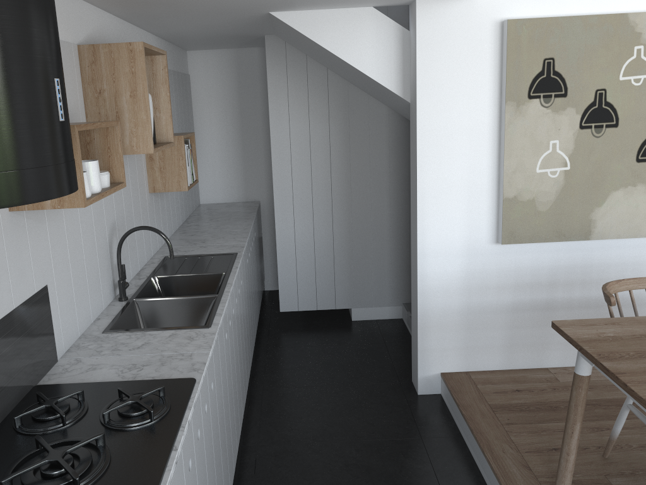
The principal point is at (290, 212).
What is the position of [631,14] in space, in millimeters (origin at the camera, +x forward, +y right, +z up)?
(2916, 1777, 1033)

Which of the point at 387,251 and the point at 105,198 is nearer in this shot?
the point at 105,198

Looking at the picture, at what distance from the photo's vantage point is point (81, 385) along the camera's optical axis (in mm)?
1869

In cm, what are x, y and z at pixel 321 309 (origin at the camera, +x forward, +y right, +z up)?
(457, 25, -79)

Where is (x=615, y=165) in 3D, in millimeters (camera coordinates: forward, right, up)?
(3072, 1788, 258)

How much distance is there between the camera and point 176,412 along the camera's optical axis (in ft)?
5.50

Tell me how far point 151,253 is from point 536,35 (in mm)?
2517

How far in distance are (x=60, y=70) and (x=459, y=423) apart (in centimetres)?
271

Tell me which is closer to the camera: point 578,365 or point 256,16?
point 578,365

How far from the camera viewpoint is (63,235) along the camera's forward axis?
2.18 meters

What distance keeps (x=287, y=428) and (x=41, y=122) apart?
97.4 inches

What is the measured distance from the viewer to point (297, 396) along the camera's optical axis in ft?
11.3

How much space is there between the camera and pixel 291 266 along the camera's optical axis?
14.8ft

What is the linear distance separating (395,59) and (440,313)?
1503 mm

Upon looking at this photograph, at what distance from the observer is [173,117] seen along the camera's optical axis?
429 cm

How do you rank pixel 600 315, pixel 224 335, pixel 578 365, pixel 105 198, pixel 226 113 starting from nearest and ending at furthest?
pixel 578 365, pixel 224 335, pixel 105 198, pixel 600 315, pixel 226 113

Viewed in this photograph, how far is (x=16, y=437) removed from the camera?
1586 millimetres

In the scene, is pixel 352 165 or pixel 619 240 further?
pixel 352 165

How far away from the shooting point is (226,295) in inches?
106

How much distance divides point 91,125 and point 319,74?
262 centimetres

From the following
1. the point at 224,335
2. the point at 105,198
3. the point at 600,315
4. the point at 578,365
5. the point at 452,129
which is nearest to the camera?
the point at 578,365

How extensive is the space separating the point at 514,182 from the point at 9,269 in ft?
8.31

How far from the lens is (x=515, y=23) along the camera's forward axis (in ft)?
9.60
